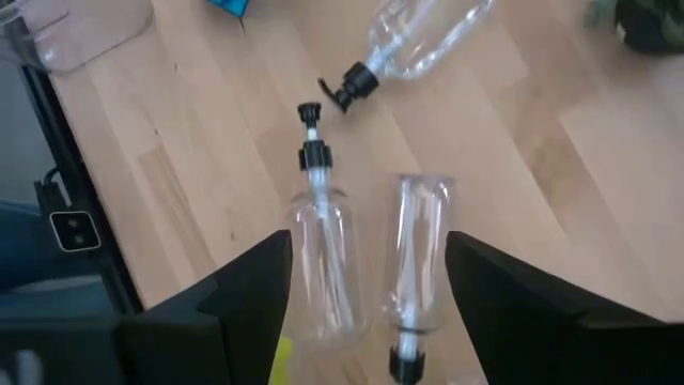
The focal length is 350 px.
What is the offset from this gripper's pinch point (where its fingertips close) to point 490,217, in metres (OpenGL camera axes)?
(0.133, -0.006, -0.221)

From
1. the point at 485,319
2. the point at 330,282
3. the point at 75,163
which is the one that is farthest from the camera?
the point at 75,163

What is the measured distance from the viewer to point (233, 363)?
5.5 centimetres

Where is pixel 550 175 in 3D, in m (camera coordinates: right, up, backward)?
(0.201, 0.016, -0.327)

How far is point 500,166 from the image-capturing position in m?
0.335

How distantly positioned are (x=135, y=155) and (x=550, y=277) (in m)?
0.426

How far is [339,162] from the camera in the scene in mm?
359

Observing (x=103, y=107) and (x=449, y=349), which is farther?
(x=103, y=107)

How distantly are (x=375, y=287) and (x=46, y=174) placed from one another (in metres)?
0.387

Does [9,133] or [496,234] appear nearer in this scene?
[496,234]

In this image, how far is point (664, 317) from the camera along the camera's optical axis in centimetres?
30.1

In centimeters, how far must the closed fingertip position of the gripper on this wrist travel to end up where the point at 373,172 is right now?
24.7

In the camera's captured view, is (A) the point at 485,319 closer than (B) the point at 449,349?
Yes

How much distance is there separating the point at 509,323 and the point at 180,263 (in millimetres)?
363

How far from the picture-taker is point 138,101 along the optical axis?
1.308 feet

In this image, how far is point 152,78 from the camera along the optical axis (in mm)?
400

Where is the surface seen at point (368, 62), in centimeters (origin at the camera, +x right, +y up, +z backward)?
(2.5, 12.2, -32.2)

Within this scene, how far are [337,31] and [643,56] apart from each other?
0.303 metres

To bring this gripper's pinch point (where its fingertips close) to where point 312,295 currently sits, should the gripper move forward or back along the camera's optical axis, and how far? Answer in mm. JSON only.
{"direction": "forward", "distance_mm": 206}

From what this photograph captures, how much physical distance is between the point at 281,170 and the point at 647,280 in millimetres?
358

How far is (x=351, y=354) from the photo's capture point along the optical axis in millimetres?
329

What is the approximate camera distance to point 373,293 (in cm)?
33.6

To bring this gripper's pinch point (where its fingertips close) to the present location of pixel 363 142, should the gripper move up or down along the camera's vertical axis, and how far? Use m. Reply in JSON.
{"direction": "up", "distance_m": 0.070}

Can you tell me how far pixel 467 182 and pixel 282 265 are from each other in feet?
0.953

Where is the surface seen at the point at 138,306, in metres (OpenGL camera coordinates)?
(-0.220, -0.124, -0.370)

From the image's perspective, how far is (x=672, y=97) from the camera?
319mm

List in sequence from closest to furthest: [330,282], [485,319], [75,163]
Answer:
[485,319], [330,282], [75,163]
